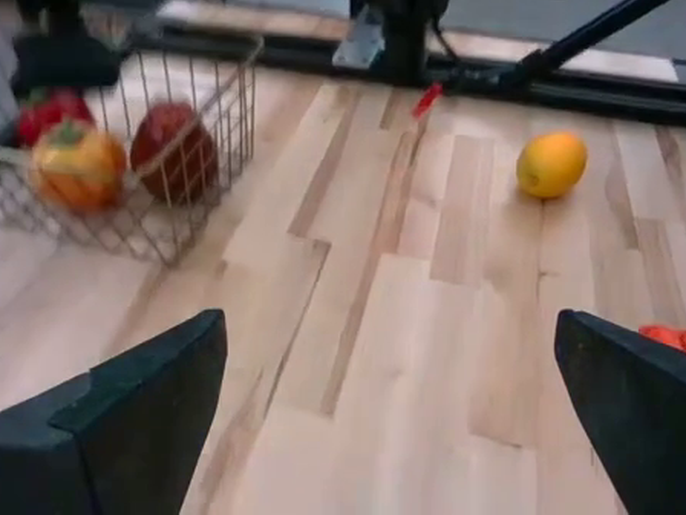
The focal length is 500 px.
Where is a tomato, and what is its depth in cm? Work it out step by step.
Pixel: (77, 154)
Endpoints: (69, 209), (85, 123)
Apparent size = √((85 - 69)² + (209 - 123)²) = 87 px
Physical size ≈ 7.9 cm
Depth = focal length · physical size / apparent size = 500 · 7.9 / 87 = 45.4 cm
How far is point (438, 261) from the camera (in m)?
0.42
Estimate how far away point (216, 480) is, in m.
0.30
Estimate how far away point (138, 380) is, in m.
0.07
